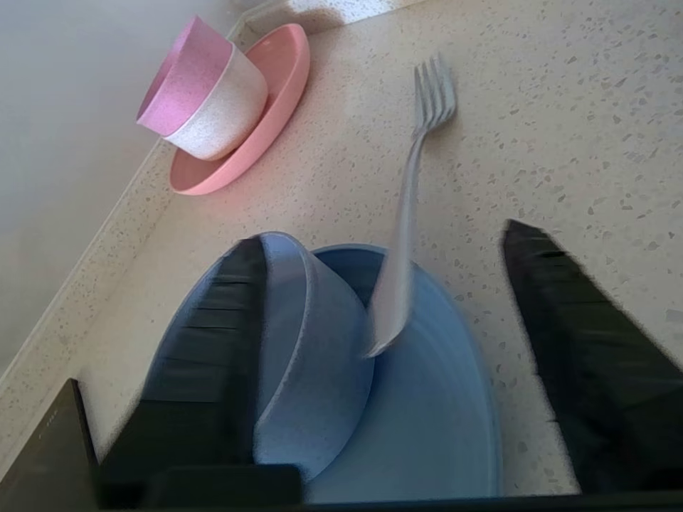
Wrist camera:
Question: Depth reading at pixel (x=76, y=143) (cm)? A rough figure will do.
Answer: approximately 50cm

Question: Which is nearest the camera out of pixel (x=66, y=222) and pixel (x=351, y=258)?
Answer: pixel (x=351, y=258)

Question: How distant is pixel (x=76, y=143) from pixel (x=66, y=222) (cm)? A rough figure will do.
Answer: approximately 9cm

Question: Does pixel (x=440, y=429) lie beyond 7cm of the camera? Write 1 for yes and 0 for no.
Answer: 1

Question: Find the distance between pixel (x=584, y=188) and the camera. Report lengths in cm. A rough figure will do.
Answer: approximately 19cm

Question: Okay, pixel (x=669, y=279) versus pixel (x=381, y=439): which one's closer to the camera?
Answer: pixel (x=669, y=279)

